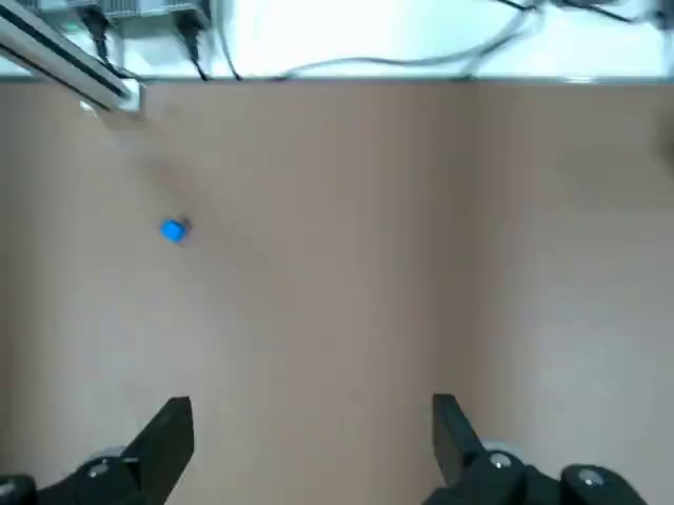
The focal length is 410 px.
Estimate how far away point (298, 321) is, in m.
0.55
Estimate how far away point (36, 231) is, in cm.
55.4
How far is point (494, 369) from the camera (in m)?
0.54
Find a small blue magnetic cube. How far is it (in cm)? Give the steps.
Location: (174, 228)
Opposite edges: (160, 229), (187, 232)
Size in pixels = √((187 - 160)² + (232 - 229)²) = 27 px
Real size ≈ 3.4 cm
Distance = focal length · real size / size in pixels = 410 · 3.4 / 27 = 51.6 cm
